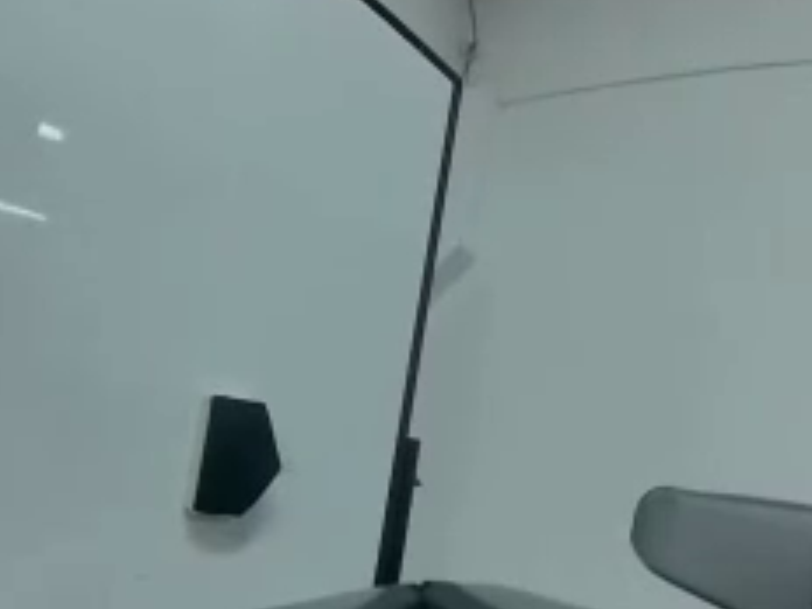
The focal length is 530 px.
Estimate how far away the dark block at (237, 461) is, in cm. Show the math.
True span ~ 10.9 cm
Edge pixels: (229, 515), (248, 401)
Apparent span = sqrt((248 - 229)**2 + (515 - 401)**2) = 116 px
Distance from the camera = focal length * true span / apparent span = 530 * 10.9 / 116 = 49.8 cm
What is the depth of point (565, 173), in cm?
135.8
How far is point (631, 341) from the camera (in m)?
1.174
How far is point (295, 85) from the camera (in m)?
0.566
